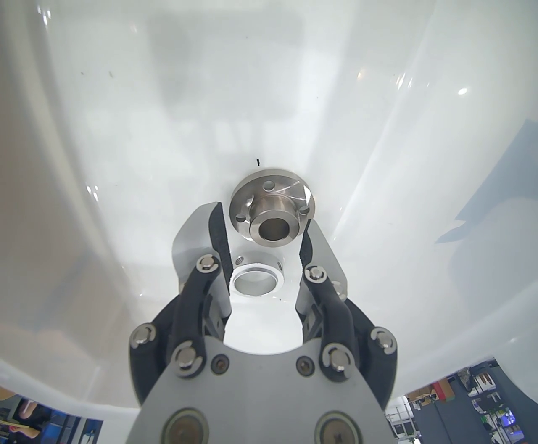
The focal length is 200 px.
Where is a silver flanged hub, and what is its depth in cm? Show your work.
Pixel: (272, 210)
Edges: (248, 239), (294, 173)
Apparent size = √((294 − 248)² + (239 − 173)²) = 80 px
Physical size ≈ 4.9 cm
Depth = focal length × physical size ÷ apparent size = 200 × 4.9 ÷ 80 = 12.3 cm
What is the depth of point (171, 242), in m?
0.16
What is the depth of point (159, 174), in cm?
12.2
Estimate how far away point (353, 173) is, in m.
0.13
